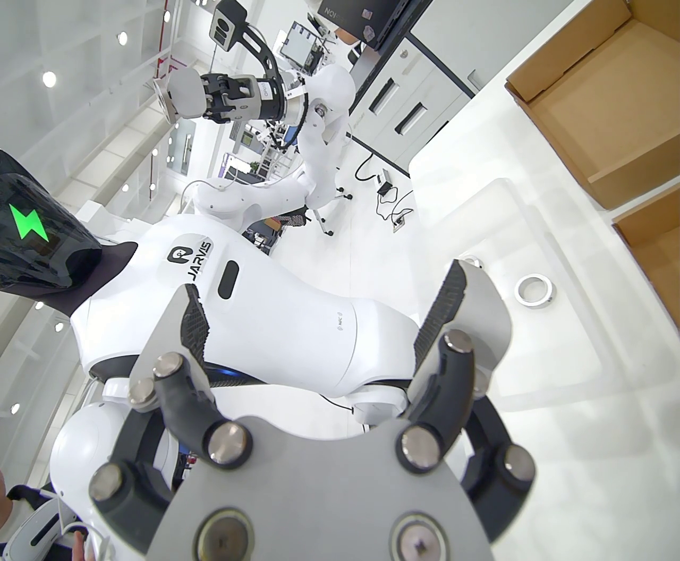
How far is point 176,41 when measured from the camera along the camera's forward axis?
4.955m

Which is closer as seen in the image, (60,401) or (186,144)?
(60,401)

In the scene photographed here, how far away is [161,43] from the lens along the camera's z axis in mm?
4819

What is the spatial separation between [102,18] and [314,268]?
5.061m

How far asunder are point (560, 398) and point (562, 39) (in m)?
0.576

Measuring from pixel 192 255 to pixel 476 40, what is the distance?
980mm

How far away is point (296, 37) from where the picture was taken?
389.0 cm

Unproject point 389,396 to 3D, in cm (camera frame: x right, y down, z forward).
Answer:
(12.8, 25.2, 51.3)

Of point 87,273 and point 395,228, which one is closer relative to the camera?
point 87,273

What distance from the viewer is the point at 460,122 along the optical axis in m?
0.637

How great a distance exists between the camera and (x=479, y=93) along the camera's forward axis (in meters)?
0.599

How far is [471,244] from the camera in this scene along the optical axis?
1.581 ft

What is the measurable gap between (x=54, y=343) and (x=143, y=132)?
160.51 inches

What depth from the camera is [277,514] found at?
45 mm

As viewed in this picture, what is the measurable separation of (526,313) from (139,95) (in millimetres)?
7066

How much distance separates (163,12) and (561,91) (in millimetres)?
7127

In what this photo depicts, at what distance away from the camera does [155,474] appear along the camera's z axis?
2.43 inches

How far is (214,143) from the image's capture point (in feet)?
17.196

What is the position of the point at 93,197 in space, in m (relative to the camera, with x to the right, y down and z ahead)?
(-3.942, -1.297, 4.214)

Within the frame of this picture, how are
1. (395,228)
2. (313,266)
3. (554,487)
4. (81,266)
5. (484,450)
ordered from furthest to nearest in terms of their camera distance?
(313,266), (395,228), (81,266), (554,487), (484,450)

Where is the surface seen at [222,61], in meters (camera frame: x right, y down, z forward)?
(-2.051, -4.222, 4.885)

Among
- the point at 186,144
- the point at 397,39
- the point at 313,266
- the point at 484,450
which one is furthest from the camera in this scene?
the point at 186,144
